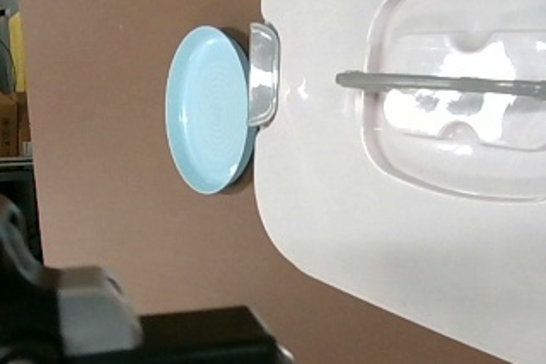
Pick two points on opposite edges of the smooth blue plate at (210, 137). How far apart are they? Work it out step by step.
Actual span ~ 18.8 cm
Edges: (200, 28), (217, 191)
Span in pixels = sqrt((217 - 200)**2 + (191 - 28)**2) = 164 px
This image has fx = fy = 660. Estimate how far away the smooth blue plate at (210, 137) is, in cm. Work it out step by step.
Distance from the camera = focal length * actual span / span in pixels = 660 * 18.8 / 164 = 75.7 cm
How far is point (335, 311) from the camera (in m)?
0.63
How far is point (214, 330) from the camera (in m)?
0.12
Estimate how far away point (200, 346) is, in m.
0.12
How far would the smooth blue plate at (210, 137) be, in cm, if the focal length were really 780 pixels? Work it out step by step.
Distance from the camera = focal length * actual span / span in pixels = 780 * 18.8 / 164 = 89.4 cm
